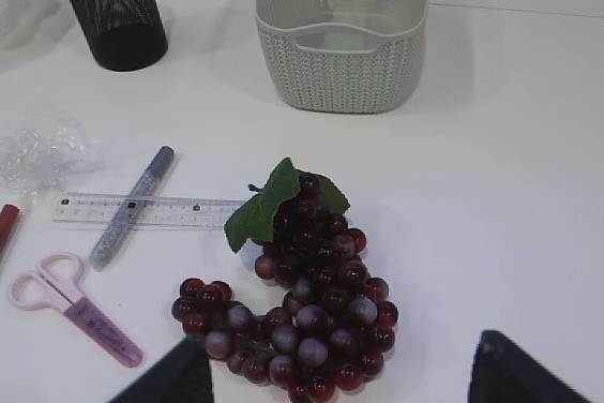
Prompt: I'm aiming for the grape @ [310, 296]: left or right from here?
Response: Left, judging by the image.

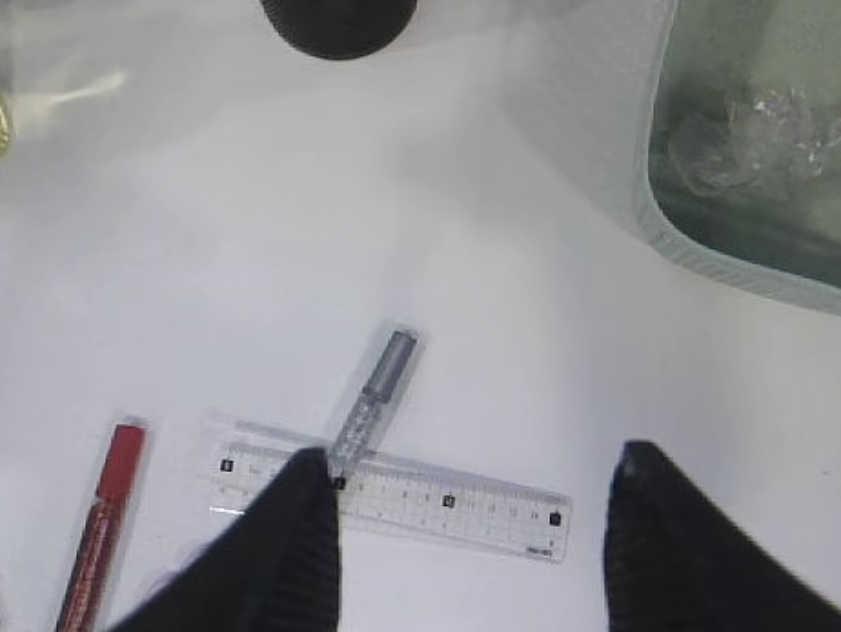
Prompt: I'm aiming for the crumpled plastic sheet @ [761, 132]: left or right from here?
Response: Right, judging by the image.

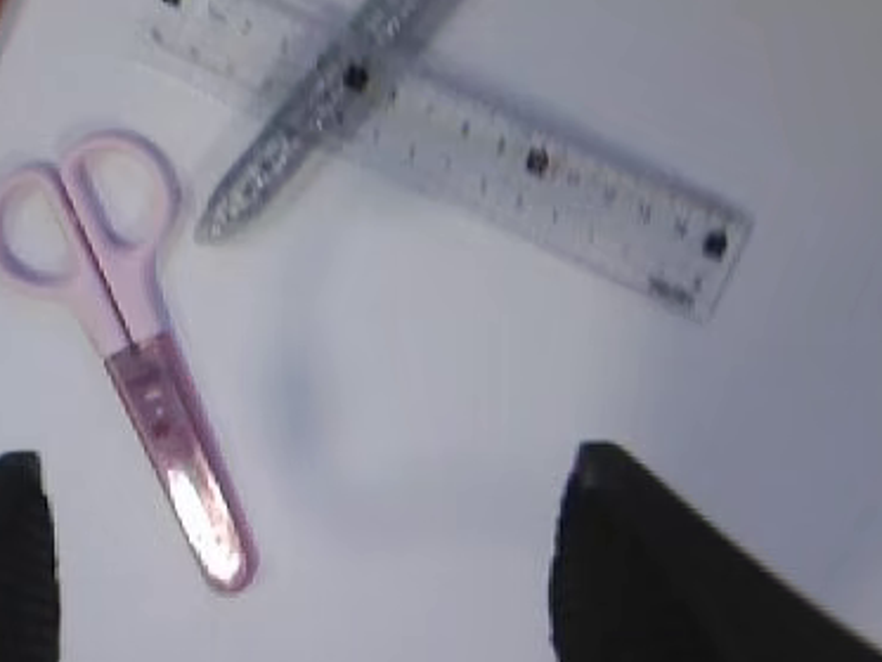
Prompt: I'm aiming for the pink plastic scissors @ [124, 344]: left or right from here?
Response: Left, judging by the image.

